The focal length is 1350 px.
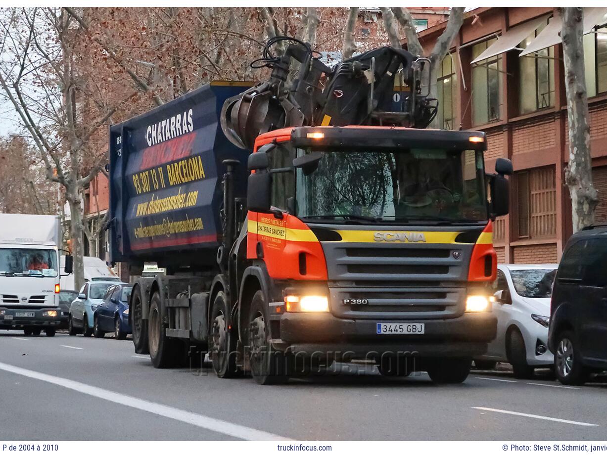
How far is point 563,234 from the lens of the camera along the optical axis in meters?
31.3

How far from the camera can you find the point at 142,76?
40.1m

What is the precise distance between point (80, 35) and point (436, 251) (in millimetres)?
28713

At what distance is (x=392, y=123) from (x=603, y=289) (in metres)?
3.10

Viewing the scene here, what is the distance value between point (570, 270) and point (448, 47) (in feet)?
25.8

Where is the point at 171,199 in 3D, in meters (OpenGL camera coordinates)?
(-1.81, 0.39, -18.60)

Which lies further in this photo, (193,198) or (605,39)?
(605,39)

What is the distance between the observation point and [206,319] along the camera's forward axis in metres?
17.3

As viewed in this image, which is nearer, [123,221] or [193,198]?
[193,198]

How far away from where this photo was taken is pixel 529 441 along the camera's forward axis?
32.0 ft

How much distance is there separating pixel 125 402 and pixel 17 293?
23.8 metres

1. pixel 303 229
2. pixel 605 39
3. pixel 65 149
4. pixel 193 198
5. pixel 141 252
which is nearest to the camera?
pixel 303 229

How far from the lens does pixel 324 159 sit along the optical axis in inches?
567

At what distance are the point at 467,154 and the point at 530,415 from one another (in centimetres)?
384

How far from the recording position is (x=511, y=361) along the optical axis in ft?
58.6

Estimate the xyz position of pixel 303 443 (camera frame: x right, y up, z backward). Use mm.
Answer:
(3, -1514, -9492)

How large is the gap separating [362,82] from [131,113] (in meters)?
30.8

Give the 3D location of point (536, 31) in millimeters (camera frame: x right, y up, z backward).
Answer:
(5406, 4549, -31464)

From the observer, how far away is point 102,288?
38.7 meters

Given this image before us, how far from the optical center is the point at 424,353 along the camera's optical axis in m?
14.4

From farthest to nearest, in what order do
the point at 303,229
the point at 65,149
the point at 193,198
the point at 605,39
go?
the point at 65,149 > the point at 605,39 > the point at 193,198 > the point at 303,229

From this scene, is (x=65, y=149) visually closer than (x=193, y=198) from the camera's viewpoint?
No

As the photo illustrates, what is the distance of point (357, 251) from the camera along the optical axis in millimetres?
14171
